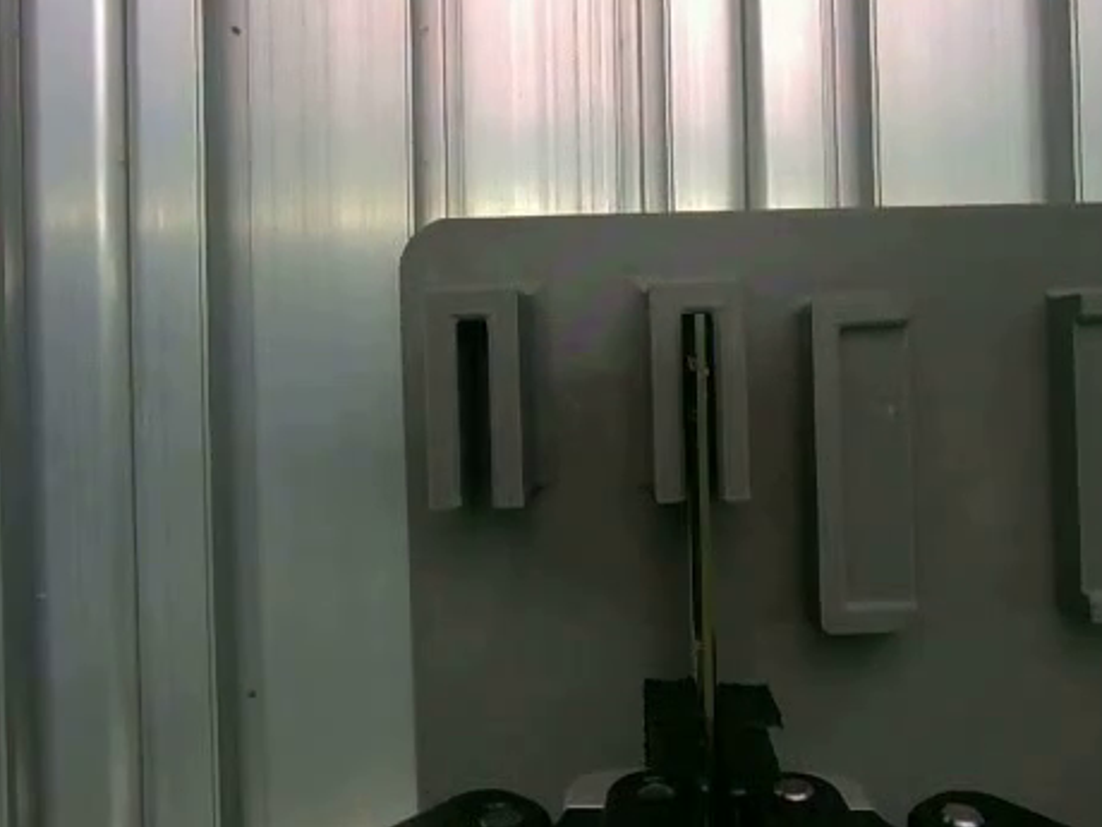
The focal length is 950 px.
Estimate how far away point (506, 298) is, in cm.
15.1
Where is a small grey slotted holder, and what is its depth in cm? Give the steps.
Location: (1062, 511)
Edges: (904, 209), (904, 813)
Size in pixels = 813 - 209 = 604 px
Actual size ≈ 11.2 cm
Distance from the camera = focal length · actual size / size in pixels = 950 · 11.2 / 604 = 17.6 cm
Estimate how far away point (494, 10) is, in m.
0.181
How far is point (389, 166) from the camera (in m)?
0.181
